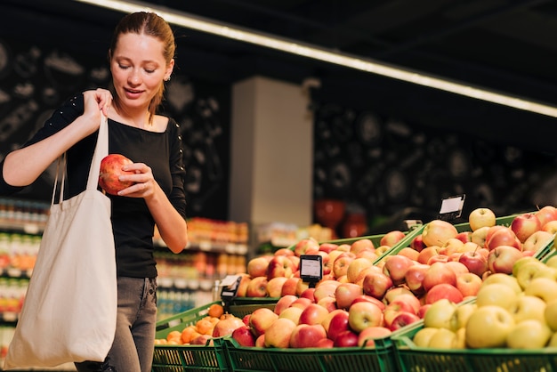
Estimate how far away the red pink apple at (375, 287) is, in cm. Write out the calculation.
Opposite edges: (364, 276), (392, 286)
Real span ≈ 9.2 cm
Apparent span = √((392 - 364)² + (286 - 276)²) = 30 px
Focal length ≈ 720 px
Depth = focal length × real span / apparent span = 720 × 9.2 / 30 = 220.8 cm
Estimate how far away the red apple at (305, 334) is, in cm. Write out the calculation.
Opposite edges: (290, 337), (326, 337)
Real span ≈ 10.3 cm
Apparent span = 326 - 290 = 36 px
Depth = focal length × real span / apparent span = 720 × 10.3 / 36 = 206.0 cm
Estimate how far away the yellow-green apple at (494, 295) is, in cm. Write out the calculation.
Opposite edges: (477, 293), (517, 299)
Real span ≈ 9.8 cm
Apparent span = √((517 - 477)² + (299 - 293)²) = 40 px
Depth = focal length × real span / apparent span = 720 × 9.8 / 40 = 176.4 cm
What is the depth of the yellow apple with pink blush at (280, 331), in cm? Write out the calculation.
Opposite edges: (265, 332), (293, 332)
Real span ≈ 8.5 cm
Apparent span = 293 - 265 = 28 px
Depth = focal length × real span / apparent span = 720 × 8.5 / 28 = 218.6 cm
